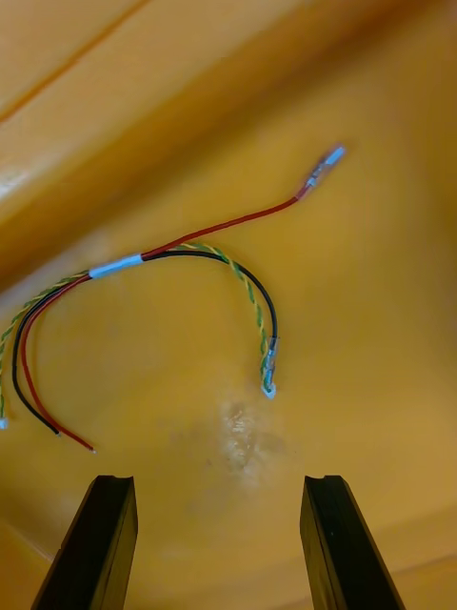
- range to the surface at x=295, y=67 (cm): 12.1
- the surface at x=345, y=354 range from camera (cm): 16.7
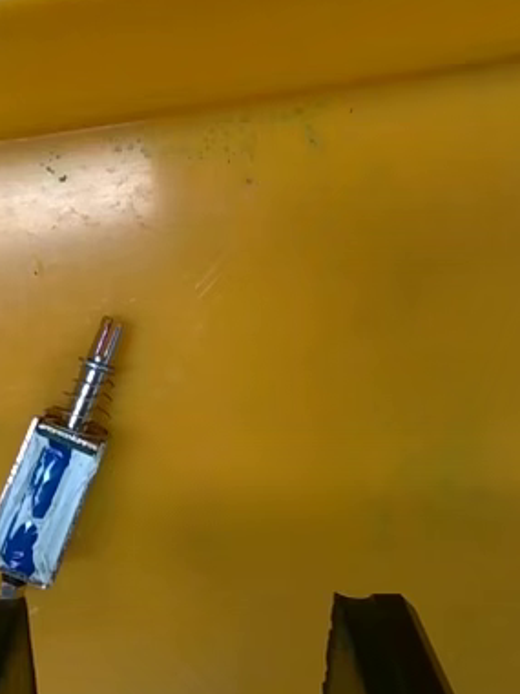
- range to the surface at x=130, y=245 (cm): 14.5
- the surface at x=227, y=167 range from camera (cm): 14.3
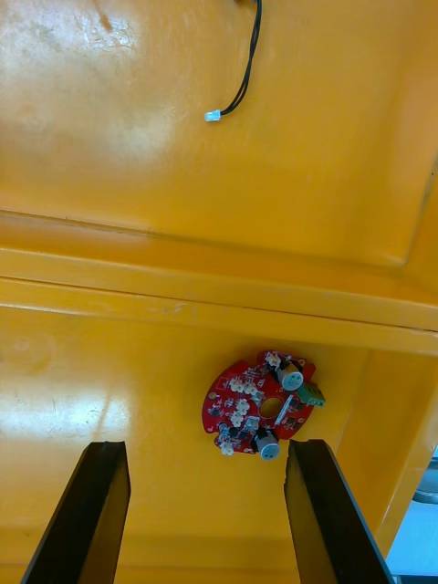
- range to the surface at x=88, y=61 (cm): 20.0
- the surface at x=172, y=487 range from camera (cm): 29.8
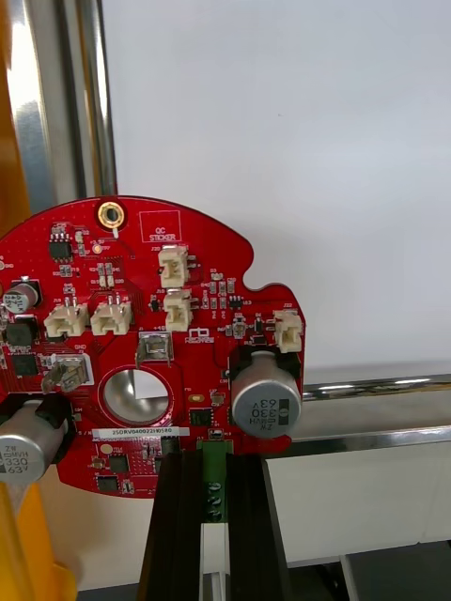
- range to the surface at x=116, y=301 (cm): 9.6
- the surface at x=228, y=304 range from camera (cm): 9.7
